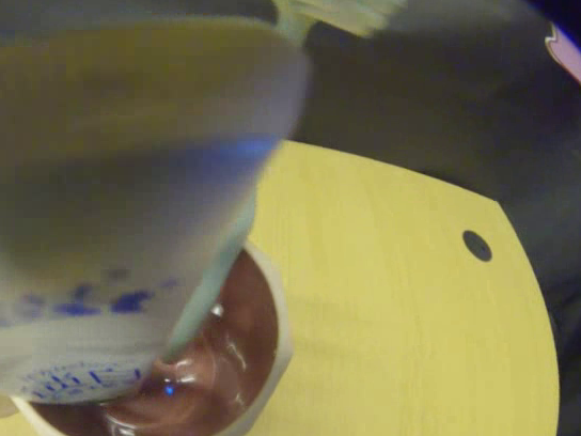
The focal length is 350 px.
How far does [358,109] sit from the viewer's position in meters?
0.399

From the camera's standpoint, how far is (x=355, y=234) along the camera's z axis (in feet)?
0.920

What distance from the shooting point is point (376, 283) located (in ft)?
0.814

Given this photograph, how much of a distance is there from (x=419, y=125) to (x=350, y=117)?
9.2 cm

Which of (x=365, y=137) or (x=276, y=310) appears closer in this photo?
(x=276, y=310)

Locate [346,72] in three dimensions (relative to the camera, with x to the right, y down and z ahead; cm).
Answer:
(8.0, -18.7, 35.7)

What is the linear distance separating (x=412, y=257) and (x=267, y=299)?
22.5cm

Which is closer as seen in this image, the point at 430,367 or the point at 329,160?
the point at 430,367

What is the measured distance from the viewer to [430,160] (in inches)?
17.64

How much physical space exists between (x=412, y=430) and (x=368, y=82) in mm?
371

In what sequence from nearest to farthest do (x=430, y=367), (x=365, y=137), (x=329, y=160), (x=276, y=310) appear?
(x=276, y=310) < (x=430, y=367) < (x=329, y=160) < (x=365, y=137)

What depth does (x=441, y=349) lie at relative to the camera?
0.223 metres

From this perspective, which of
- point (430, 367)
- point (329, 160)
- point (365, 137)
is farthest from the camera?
point (365, 137)

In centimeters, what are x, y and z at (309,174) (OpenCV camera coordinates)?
(2.0, -4.6, 32.6)

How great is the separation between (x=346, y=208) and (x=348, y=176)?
5.5cm

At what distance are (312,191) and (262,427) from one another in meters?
0.218

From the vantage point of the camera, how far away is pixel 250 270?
3.73 inches

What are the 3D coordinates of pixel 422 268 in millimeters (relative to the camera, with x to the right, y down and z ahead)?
(116, 40, 276)

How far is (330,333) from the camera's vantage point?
0.205 metres

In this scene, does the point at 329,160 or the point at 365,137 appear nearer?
the point at 329,160

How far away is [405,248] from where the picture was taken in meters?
0.288

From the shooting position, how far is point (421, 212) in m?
0.337
